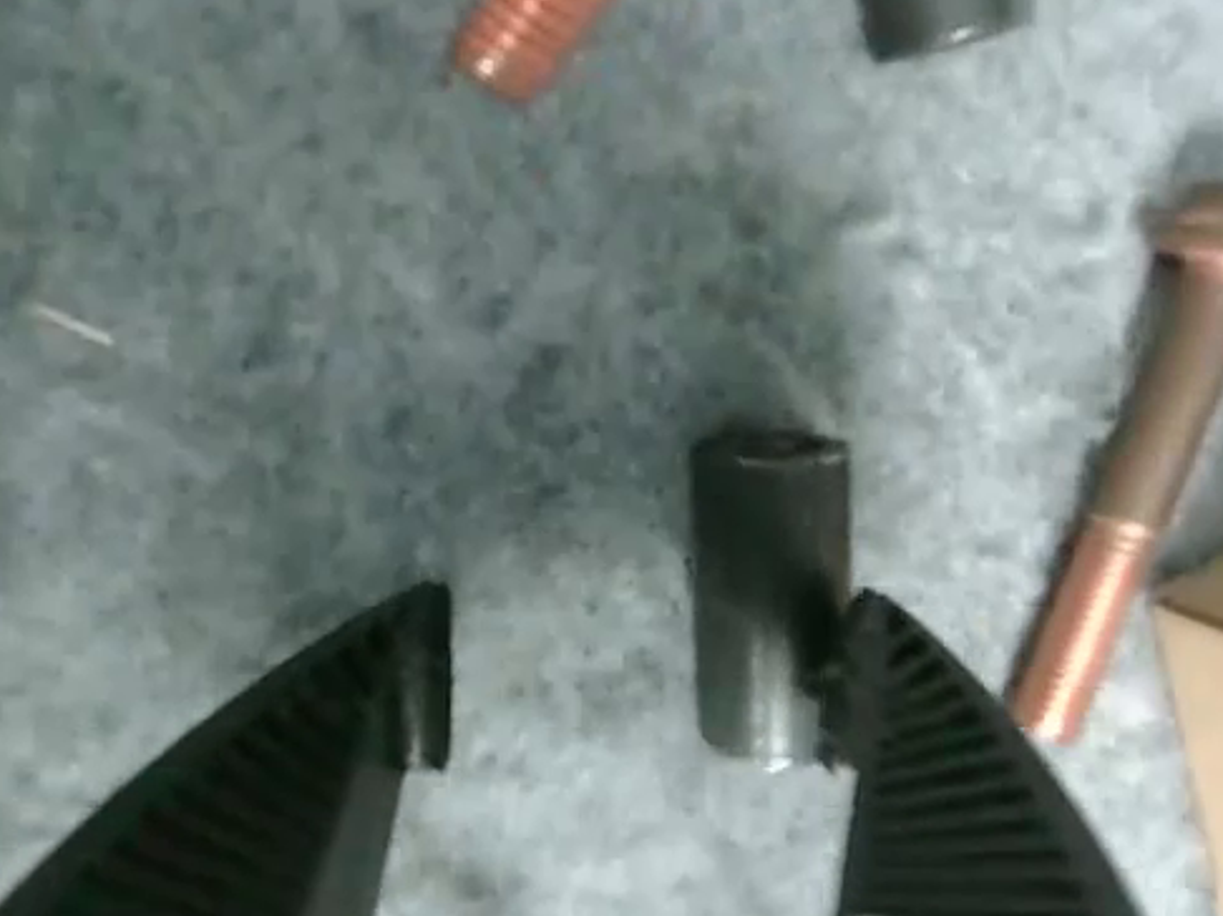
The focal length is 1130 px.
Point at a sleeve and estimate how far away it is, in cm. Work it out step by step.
Pixel: (771, 577)
Endpoints: (768, 428), (774, 770)
Span in pixels = sqrt((774 - 768)^2 + (770 - 428)^2) = 342 px
True span: about 3.8 cm
Depth = focal length * true span / span in pixels = 1130 * 3.8 / 342 = 12.6 cm
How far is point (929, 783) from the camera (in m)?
0.089
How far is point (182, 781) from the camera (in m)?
0.088
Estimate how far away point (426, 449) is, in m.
0.119
